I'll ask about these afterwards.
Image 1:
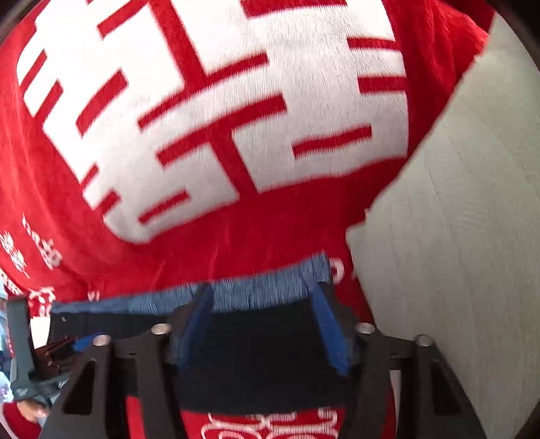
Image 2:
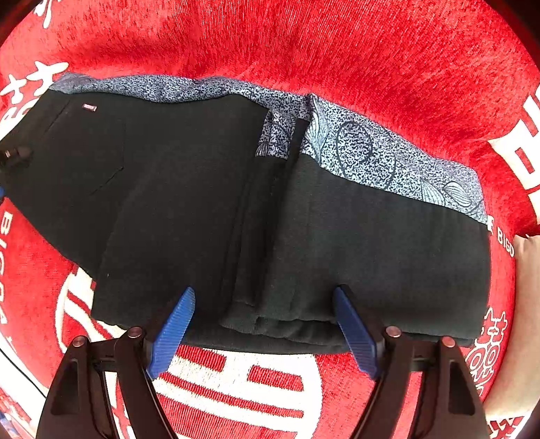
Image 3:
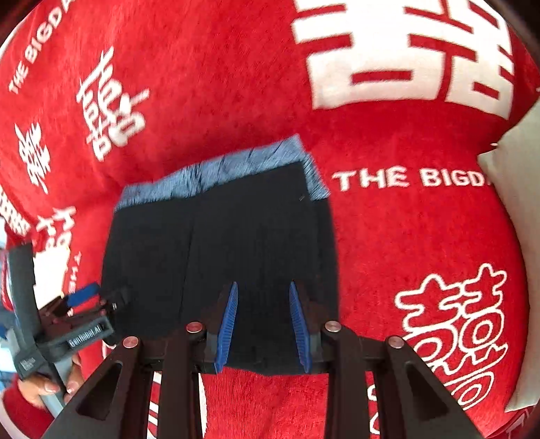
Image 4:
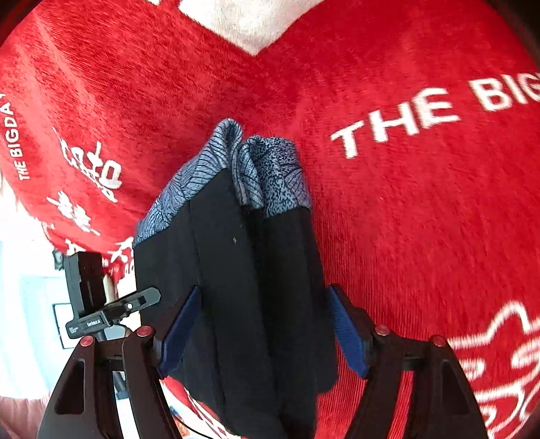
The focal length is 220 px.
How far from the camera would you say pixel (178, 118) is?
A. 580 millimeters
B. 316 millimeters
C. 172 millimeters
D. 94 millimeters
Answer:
C
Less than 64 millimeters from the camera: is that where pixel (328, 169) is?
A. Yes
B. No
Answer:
B
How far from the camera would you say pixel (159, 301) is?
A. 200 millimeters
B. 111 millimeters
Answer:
A
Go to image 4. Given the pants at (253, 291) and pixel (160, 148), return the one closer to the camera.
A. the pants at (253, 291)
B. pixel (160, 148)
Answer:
A
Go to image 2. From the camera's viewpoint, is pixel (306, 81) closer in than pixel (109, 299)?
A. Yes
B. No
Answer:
B
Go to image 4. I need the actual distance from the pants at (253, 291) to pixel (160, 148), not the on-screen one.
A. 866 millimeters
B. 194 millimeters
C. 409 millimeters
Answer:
B
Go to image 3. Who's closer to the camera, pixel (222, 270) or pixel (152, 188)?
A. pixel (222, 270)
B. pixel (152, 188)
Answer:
A
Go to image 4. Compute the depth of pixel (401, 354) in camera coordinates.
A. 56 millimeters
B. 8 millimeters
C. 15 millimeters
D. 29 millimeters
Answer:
A
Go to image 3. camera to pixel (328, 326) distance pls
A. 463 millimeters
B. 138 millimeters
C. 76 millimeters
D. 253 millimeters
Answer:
C
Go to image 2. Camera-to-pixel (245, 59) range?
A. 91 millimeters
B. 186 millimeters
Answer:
B
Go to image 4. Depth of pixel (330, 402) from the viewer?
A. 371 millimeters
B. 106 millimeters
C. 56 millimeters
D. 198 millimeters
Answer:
B
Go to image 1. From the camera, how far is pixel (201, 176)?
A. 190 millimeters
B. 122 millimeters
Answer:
A
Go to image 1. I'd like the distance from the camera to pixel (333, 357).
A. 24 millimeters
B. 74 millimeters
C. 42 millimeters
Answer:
B
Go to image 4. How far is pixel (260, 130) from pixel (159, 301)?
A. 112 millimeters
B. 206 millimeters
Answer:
B
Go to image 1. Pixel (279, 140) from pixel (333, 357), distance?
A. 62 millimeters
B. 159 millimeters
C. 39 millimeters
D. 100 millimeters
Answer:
B
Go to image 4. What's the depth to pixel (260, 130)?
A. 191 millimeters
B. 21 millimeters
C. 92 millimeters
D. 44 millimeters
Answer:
A
